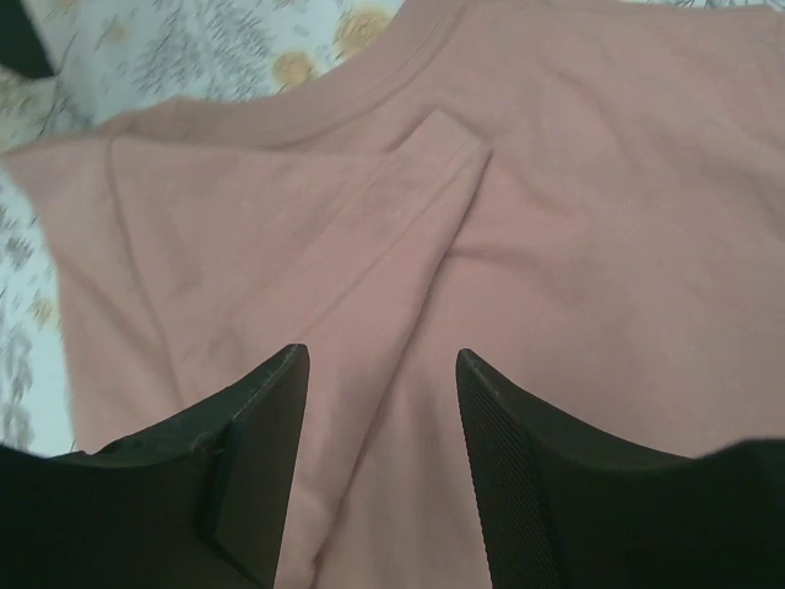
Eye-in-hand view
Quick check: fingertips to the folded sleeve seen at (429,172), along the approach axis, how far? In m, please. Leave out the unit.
0.100
